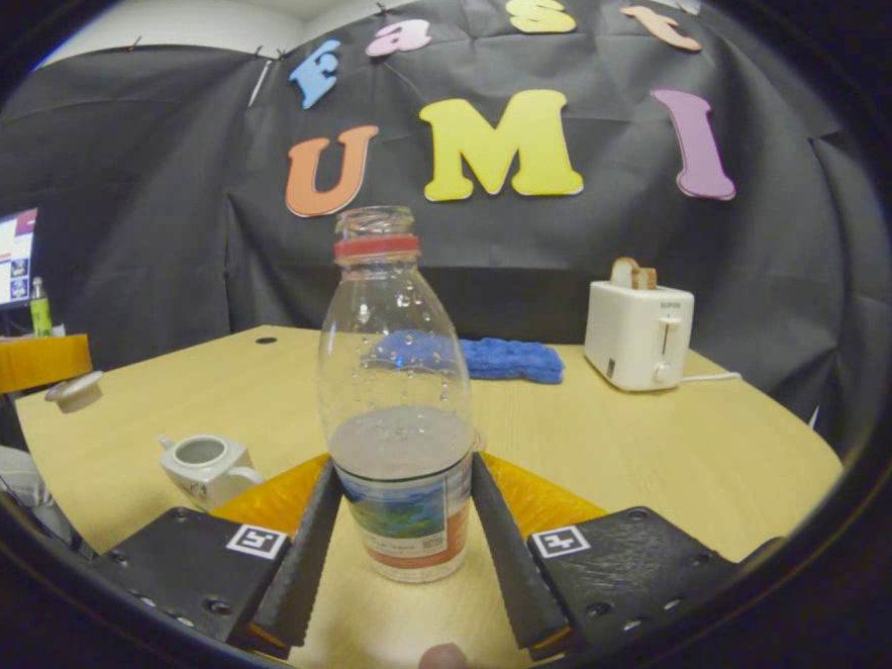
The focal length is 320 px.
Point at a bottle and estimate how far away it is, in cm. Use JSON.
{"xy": [392, 367], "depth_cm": 10.4}
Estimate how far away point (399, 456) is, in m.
0.103
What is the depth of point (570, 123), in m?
0.537
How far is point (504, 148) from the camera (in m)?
0.618
